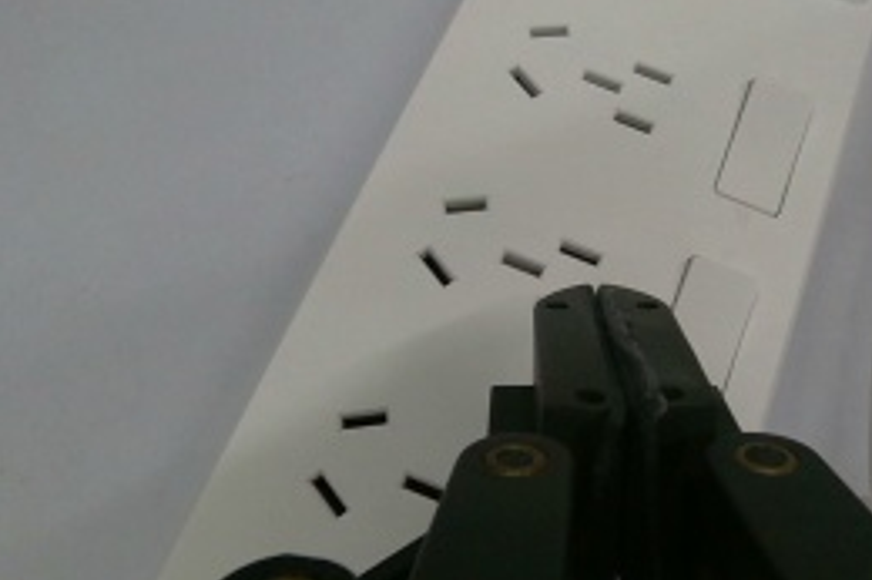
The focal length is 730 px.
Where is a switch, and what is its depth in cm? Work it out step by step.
Location: (776, 112)
Edges: (731, 135), (795, 155)
Span in the image = √((795 - 731)² + (155 - 135)²) = 67 px
Physical span ≈ 1.4 cm
Depth = focal length · physical span / span in the image = 730 · 1.4 / 67 = 15.3 cm
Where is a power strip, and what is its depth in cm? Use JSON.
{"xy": [612, 149], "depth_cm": 14.4}
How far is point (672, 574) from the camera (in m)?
0.079
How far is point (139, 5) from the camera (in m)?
0.173
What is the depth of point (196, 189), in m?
0.161
